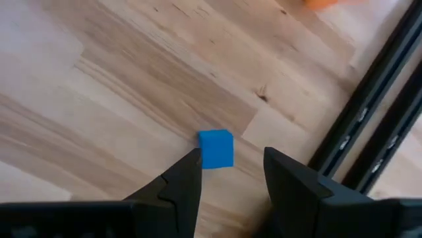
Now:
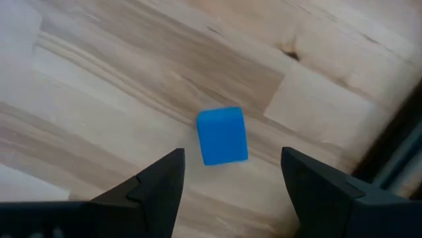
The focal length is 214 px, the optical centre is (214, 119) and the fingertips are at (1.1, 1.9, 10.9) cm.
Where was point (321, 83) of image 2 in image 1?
[279, 118]
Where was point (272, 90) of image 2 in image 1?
[249, 119]
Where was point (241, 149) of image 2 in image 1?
[230, 158]
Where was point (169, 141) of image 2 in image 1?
[170, 151]
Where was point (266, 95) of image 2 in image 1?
[244, 122]
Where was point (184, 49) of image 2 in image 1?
[191, 85]
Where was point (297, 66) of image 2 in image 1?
[265, 105]
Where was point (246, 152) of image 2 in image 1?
[232, 161]
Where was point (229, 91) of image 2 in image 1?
[219, 117]
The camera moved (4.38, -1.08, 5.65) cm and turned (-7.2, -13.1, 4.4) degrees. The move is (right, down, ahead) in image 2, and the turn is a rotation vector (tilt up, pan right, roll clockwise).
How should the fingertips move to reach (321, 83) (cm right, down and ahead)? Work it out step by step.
Match in image 1: (279, 118)
Lens distortion: small
Corrected for the turn = (279, 118) rotated by (7.2, 13.1, -4.4) degrees = (337, 82)
Parallax in x = 337 - 321 = 16 px
Pixels from centre = 337 - 214 = 123 px
Depth = (focal length * move right - pixels from centre * move ahead) / parallax = (214 * 4.38 - 123 * 5.65) / 16 = (937.32 - 694.95) / 16 = 242.37 / 16 = 15.1 cm
Right of the camera = (x - centre x) * depth / focal length = (321 - 214) * 15.1 / 214 = 7.5 cm
Down from the camera = (y - centre y) * depth / focal length = (83 - 119) * 15.1 / 214 = -2.5 cm
From the fingertips = (right, down, depth) - fingertips = (7.5, -2.5, 15.1) - (1.1, 1.9, 10.9) = (6.4, -4.4, 4.2) cm
Between the fingers? no
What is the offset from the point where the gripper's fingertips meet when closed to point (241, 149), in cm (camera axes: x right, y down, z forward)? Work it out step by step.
Match in image 1: (230, 158)
Lens distortion: small
Corrected for the turn = (230, 158) rotated by (7.2, 13.1, -4.4) degrees = (282, 128)
Parallax in x = 282 - 241 = 41 px
Pixels from centre = 282 - 214 = 68 px
Depth = (focal length * move right - pixels from centre * move ahead) / parallax = (214 * 4.38 - 68 * 5.65) / 41 = (937.32 - 384.2) / 41 = 553.12 / 41 = 13.5 cm
Right of the camera = (x - centre x) * depth / focal length = (241 - 214) * 13.5 / 214 = 1.7 cm
Down from the camera = (y - centre y) * depth / focal length = (149 - 119) * 13.5 / 214 = 1.9 cm
From the fingertips = (right, down, depth) - fingertips = (1.7, 1.9, 13.5) - (1.1, 1.9, 10.9) = (0.6, 0.0, 2.6) cm
Between the fingers? no
